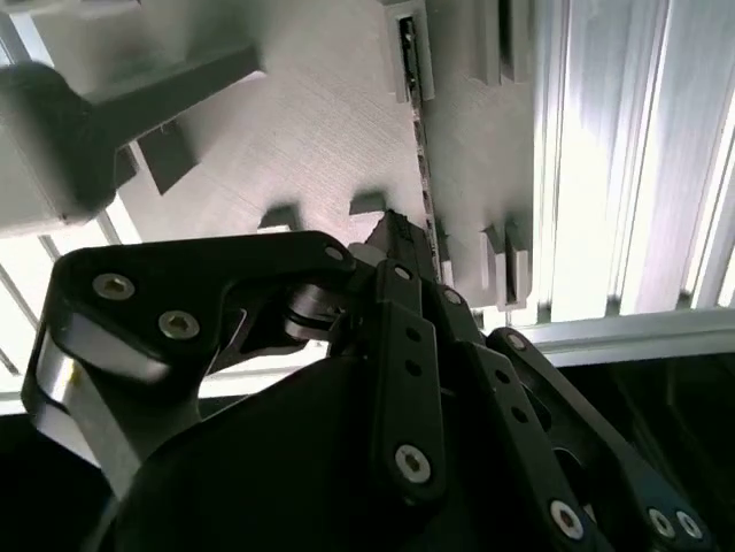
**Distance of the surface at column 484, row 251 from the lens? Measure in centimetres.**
23.8 centimetres

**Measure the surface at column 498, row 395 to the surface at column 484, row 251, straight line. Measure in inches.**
6.2 inches

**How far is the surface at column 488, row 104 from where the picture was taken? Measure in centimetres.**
20.1 centimetres

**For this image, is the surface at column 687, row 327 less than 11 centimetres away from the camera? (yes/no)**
No

